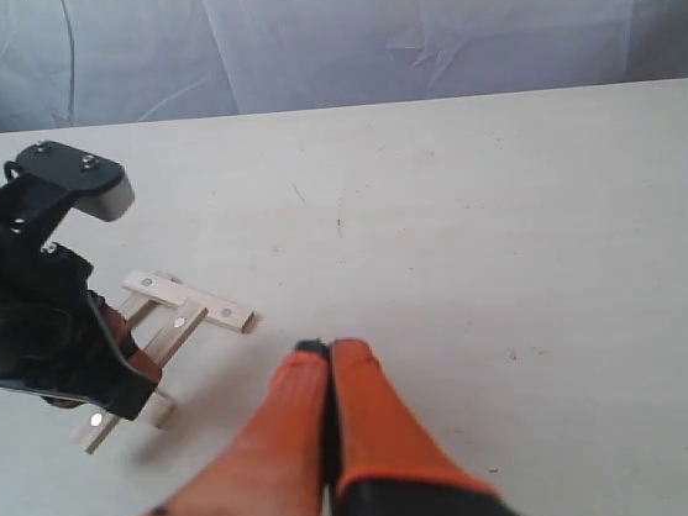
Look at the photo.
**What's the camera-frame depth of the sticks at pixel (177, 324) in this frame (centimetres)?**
41.2 centimetres

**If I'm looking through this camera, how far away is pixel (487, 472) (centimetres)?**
36.3 centimetres

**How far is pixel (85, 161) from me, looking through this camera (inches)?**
11.6 inches

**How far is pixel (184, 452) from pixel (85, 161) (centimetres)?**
19.9 centimetres

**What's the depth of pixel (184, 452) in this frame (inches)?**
15.5 inches

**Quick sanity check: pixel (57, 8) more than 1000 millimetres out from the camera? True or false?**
false

